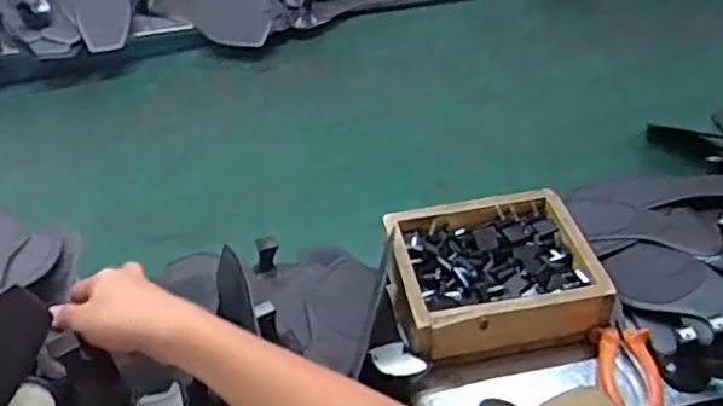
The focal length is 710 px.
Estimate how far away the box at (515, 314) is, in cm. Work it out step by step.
Endpoints: (390, 298), (601, 263)
Real size ≈ 20.6 cm
Apparent size = sqrt((601 - 390)^2 + (298 - 263)^2) = 214 px
Depth = focal length * real size / apparent size = 710 * 20.6 / 214 = 68.3 cm
